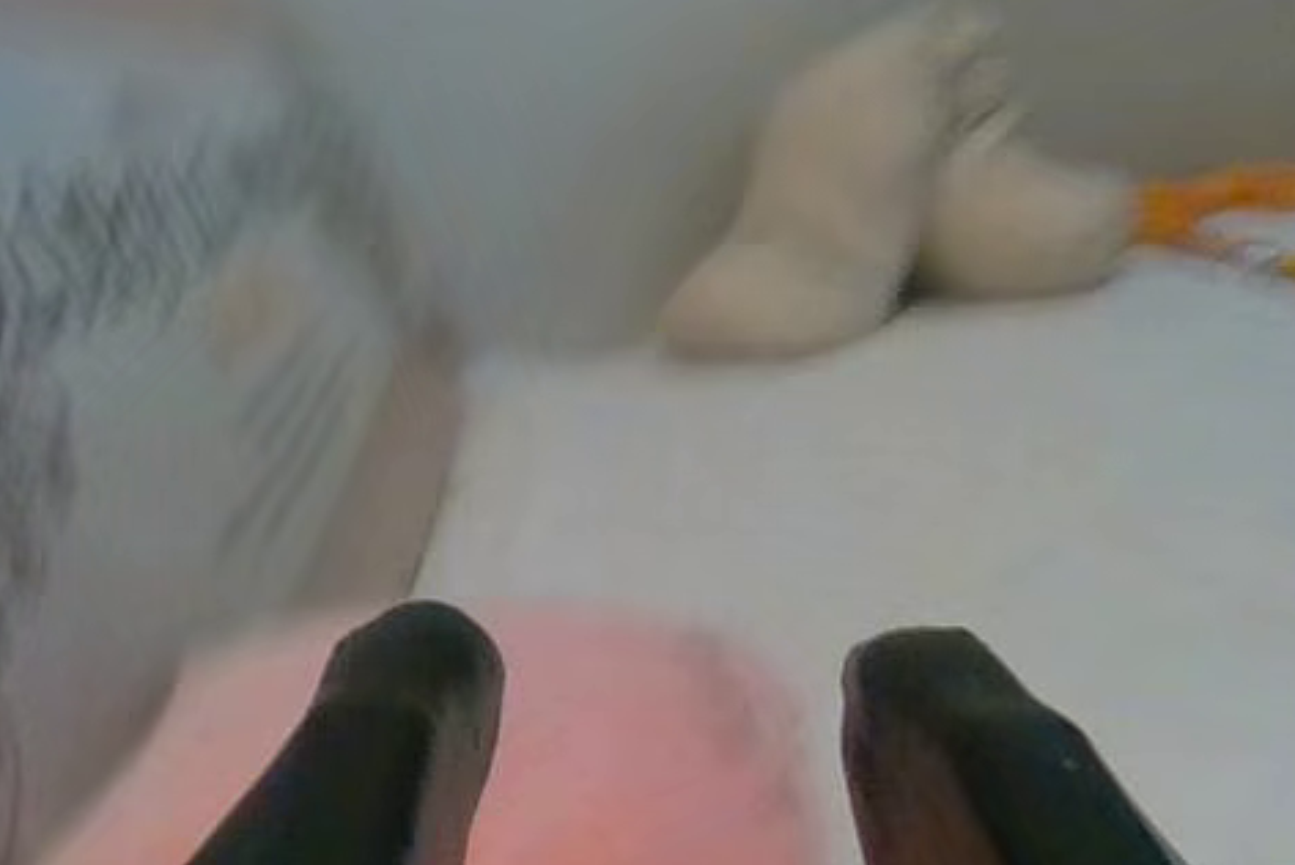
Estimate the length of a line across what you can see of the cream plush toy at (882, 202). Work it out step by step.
Actual span ≈ 23.5 cm
Edge pixels: (846, 46), (903, 287)
Apparent span = sqrt((903 - 846)^2 + (287 - 46)^2) = 248 px
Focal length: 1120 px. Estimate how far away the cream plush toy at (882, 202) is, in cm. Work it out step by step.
Distance from the camera = focal length * actual span / apparent span = 1120 * 23.5 / 248 = 106.1 cm
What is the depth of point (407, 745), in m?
0.08
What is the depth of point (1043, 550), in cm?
62.8
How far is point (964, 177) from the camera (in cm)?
105.8
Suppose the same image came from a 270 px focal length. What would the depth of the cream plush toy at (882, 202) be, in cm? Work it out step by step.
Distance from the camera = focal length * actual span / apparent span = 270 * 23.5 / 248 = 25.6 cm
